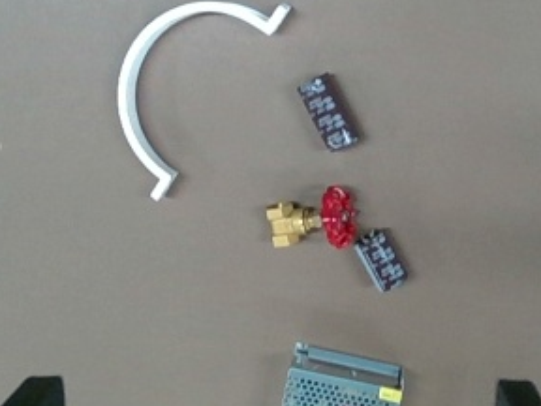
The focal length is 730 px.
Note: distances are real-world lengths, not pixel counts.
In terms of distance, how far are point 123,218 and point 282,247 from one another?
147mm

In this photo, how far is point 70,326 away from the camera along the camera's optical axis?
0.702 metres

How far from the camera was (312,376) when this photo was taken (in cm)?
63.4

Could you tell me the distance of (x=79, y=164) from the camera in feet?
2.185

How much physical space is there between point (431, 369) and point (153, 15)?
1.300 ft

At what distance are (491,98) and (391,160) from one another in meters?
0.099

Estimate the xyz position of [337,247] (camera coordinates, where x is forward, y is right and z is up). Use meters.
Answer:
(0.606, 0.056, -0.036)

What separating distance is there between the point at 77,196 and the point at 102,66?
0.393 feet

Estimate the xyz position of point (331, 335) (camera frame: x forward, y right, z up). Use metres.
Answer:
(0.664, 0.056, -0.118)

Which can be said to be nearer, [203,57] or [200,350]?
[203,57]

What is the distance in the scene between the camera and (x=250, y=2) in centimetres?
61.1

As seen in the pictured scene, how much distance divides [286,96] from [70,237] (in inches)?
9.36

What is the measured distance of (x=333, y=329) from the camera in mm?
663

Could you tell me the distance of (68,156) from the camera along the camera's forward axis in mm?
666

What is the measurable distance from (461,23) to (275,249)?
0.253 meters

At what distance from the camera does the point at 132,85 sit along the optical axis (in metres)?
0.630

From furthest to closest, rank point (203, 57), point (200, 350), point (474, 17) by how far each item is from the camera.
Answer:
point (200, 350) → point (203, 57) → point (474, 17)

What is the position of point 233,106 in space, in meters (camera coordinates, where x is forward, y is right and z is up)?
(0.633, -0.031, 0.085)

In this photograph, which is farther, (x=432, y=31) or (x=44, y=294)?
(x=44, y=294)

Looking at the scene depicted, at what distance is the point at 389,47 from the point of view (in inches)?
23.64

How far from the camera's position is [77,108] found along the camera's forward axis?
0.655 m

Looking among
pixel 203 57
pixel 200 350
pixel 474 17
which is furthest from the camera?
pixel 200 350
